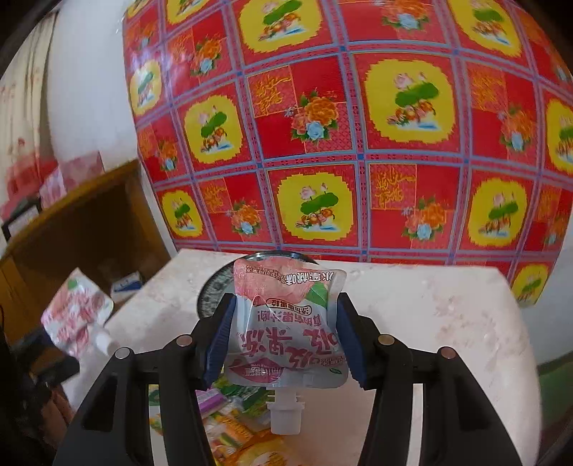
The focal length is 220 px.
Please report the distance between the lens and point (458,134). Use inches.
7.4 inches
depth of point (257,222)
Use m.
0.378 meters
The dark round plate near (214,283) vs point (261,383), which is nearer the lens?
Point (261,383)
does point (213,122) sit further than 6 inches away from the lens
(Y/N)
Y
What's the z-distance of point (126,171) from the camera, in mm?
379 millimeters
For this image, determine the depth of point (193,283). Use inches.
13.7 inches
